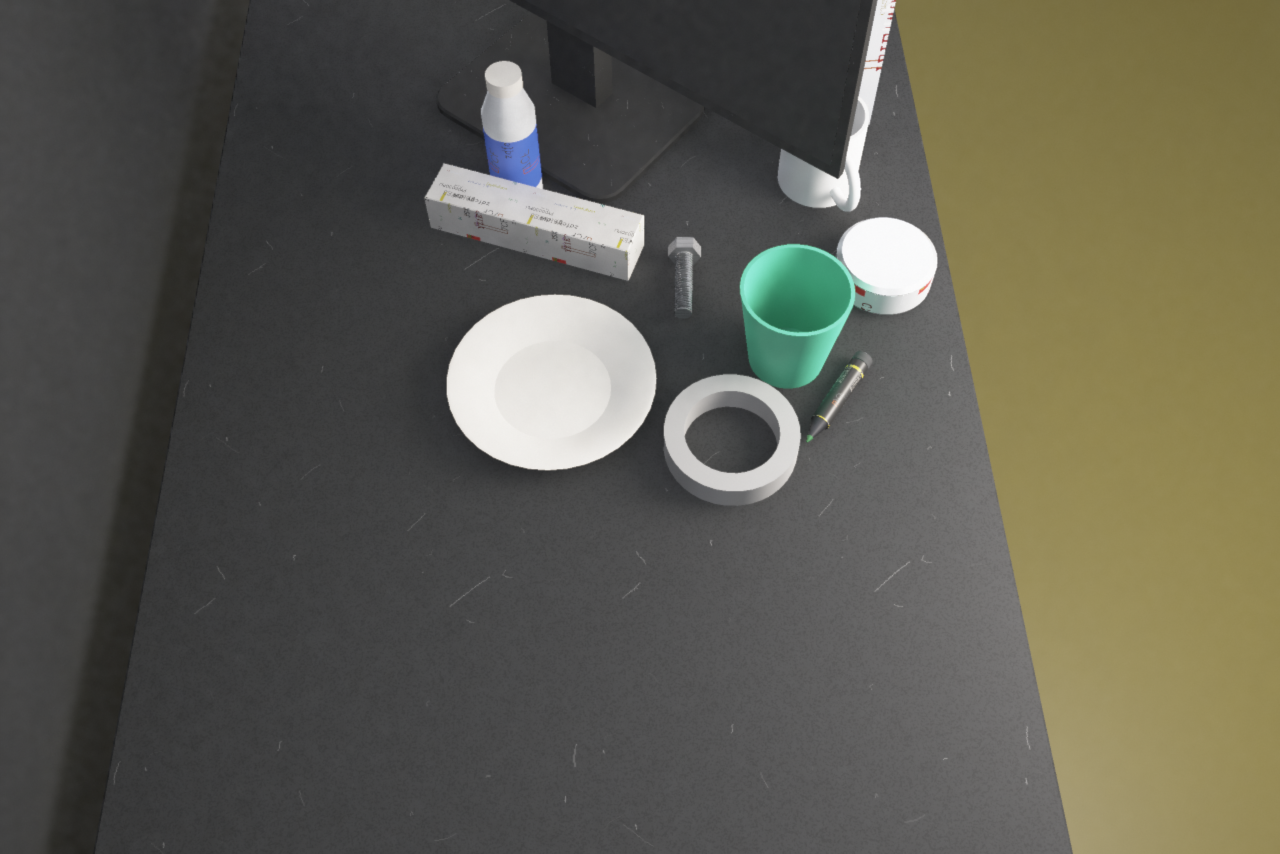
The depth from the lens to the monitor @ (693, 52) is 102.3 cm.
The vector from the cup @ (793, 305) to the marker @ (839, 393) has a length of 8.6 cm.
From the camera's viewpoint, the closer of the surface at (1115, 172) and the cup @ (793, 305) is the cup @ (793, 305).
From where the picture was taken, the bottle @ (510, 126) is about 105.0 cm away.
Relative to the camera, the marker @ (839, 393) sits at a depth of 100.9 cm.
